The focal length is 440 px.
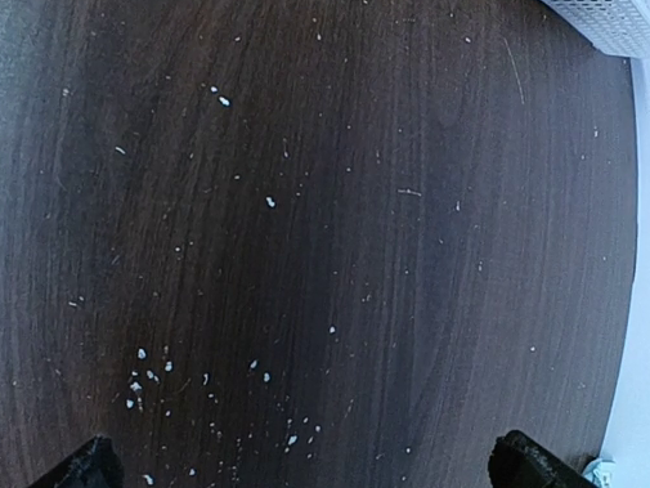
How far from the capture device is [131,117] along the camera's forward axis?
0.162 meters

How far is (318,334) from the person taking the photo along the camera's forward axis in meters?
0.216

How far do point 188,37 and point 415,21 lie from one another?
149 mm

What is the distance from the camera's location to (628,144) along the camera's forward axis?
0.481 meters

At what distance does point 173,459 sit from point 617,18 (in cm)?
49.2

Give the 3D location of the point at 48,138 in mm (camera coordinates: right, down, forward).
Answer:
(-108, -41, 144)

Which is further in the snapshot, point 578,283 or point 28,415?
point 578,283

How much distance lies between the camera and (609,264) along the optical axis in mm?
433

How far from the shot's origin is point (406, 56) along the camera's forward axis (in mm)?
244

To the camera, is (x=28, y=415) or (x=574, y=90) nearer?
(x=28, y=415)

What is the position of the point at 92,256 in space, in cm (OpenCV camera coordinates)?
(-9.2, 0.6, 15.6)

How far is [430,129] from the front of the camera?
0.256 m

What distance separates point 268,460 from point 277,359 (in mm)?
55

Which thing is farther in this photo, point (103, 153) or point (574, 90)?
point (574, 90)

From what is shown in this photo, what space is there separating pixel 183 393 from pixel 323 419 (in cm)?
7.9

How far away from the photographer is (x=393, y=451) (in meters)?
0.250

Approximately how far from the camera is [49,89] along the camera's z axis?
0.466 ft

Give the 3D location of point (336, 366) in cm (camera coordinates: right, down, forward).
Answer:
(0.6, 6.4, 22.3)

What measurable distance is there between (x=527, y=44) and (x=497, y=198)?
0.153 meters

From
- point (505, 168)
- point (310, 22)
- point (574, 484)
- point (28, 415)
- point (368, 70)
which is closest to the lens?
point (574, 484)

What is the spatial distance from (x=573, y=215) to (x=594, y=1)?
201 millimetres

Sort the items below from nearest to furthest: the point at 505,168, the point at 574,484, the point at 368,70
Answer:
the point at 574,484 → the point at 368,70 → the point at 505,168

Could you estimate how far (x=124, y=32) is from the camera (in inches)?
6.19
